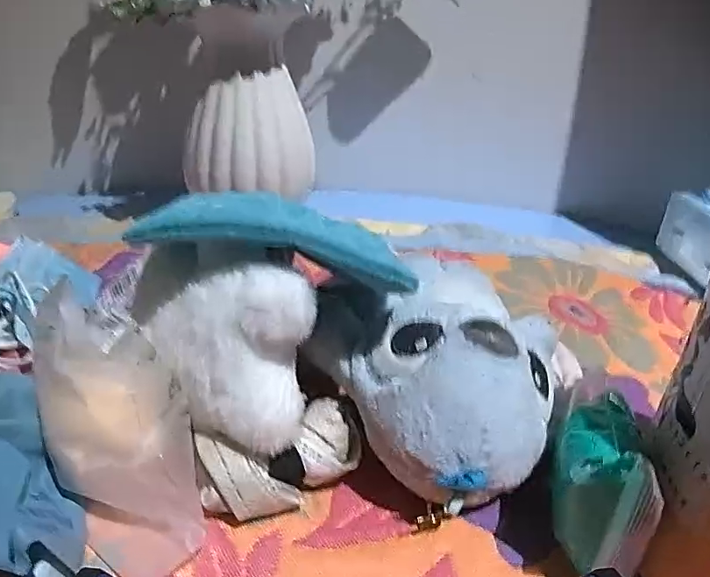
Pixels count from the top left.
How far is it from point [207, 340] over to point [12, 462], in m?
0.080 metres
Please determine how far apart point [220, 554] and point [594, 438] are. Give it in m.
0.123 metres
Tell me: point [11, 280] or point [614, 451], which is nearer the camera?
point [614, 451]
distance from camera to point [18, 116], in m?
0.495 metres
